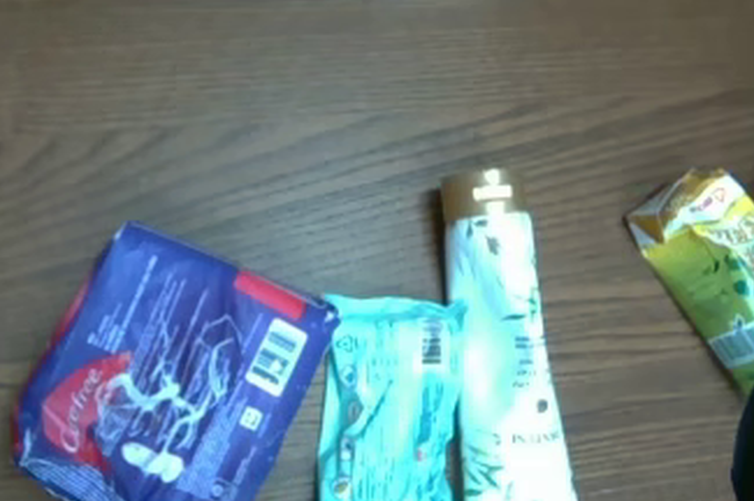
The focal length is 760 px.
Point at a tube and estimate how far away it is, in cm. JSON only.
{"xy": [513, 444], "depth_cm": 39.2}
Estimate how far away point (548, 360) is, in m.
0.445
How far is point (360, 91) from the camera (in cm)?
47.6
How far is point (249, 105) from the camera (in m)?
0.460
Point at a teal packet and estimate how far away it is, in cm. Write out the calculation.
Position in the image: (400, 332)
Edge pixels: (323, 423), (453, 423)
Span in pixels = 453 − 323 = 130 px
Real span ≈ 6.9 cm
Depth = focal length × real span / span in pixels = 760 × 6.9 / 130 = 40.3 cm
